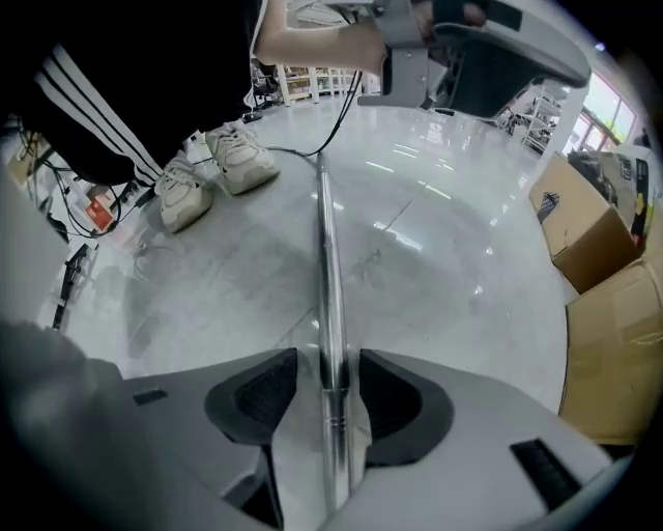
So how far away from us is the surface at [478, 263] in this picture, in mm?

197 mm.

